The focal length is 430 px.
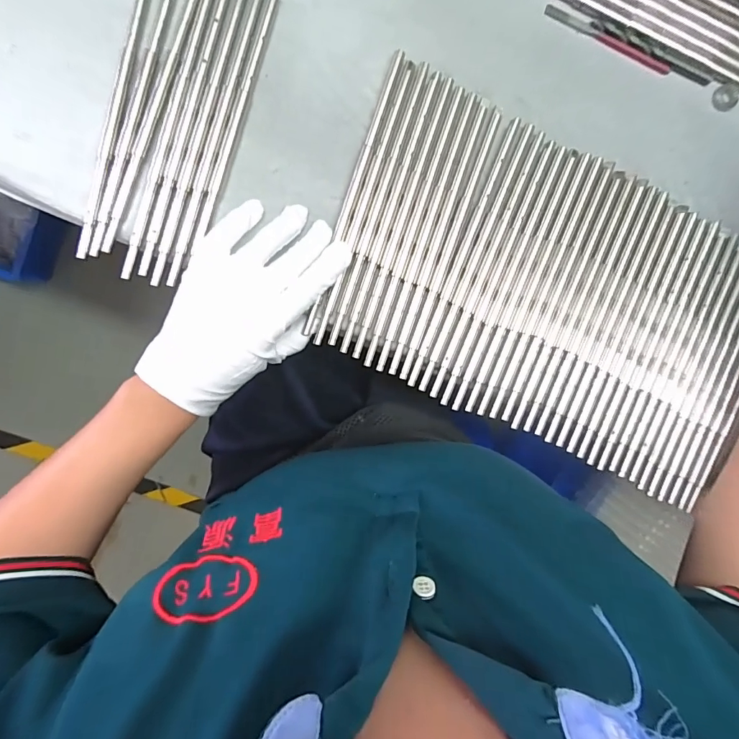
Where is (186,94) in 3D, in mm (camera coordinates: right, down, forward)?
(-124, -187, 285)

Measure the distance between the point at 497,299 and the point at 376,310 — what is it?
9.3cm

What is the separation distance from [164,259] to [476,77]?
0.263 m

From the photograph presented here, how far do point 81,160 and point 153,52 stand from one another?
0.285 feet

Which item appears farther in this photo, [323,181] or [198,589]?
[323,181]

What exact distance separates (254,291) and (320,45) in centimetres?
18.4

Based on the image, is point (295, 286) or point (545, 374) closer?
point (295, 286)

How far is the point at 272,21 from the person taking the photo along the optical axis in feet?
0.956

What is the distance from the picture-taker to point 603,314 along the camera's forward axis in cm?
33.3

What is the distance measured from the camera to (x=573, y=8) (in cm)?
31.2

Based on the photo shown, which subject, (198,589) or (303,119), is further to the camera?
(303,119)

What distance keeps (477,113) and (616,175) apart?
0.386ft

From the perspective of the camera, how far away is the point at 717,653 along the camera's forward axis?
0.641 ft

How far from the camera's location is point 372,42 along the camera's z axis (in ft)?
0.997

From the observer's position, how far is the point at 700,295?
338mm

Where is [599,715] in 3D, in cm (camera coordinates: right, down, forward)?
(7.0, 10.6, 13.4)

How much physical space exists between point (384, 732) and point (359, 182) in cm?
30.4

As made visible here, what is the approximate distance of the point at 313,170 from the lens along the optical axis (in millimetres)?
308

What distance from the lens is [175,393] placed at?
0.918ft

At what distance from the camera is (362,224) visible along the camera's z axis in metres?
0.307

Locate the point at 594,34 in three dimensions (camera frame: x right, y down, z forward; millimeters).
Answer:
(171, -254, 319)
